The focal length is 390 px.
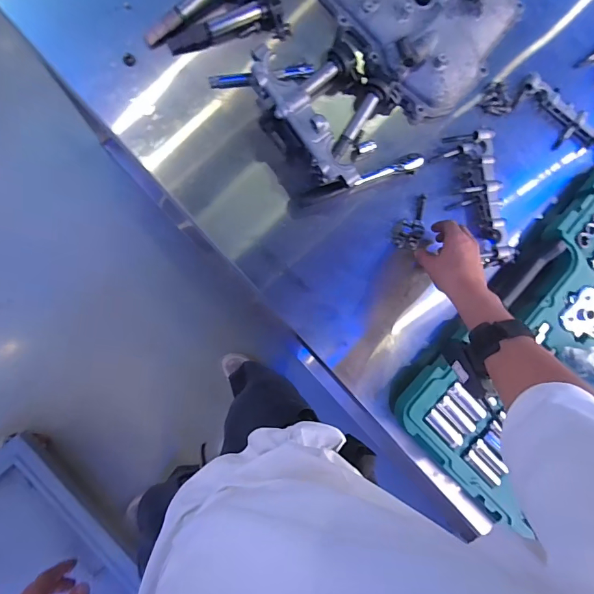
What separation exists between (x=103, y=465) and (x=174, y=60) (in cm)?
125.6

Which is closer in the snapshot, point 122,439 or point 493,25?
point 493,25

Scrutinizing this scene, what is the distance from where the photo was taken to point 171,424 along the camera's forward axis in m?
1.393

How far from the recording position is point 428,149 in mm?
598

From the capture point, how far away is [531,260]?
592 millimetres

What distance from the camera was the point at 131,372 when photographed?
1415 mm

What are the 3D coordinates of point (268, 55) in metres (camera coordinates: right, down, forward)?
(-0.038, -0.317, 0.516)

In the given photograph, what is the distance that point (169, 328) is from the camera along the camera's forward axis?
1.461m

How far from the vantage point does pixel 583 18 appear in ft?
2.163

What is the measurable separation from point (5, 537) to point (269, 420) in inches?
40.83

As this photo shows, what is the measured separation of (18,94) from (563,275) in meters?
1.381

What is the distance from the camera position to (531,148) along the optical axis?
0.643 metres

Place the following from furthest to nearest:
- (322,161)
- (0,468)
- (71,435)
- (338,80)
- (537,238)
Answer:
(71,435) → (0,468) → (537,238) → (338,80) → (322,161)

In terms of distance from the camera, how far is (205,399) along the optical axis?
1423 millimetres

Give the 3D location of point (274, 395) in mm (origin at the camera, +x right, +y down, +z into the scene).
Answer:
(-31, 138, 551)

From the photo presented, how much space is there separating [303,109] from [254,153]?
0.319ft

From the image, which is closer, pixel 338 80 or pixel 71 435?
pixel 338 80

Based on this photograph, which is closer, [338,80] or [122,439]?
[338,80]

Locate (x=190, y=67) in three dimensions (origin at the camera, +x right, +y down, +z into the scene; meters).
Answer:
(-0.151, -0.324, 0.553)

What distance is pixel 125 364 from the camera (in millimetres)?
1412

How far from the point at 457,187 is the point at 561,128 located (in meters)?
0.216

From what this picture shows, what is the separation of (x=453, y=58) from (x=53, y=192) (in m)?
1.211

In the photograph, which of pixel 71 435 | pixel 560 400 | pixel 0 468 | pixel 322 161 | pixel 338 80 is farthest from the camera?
pixel 71 435
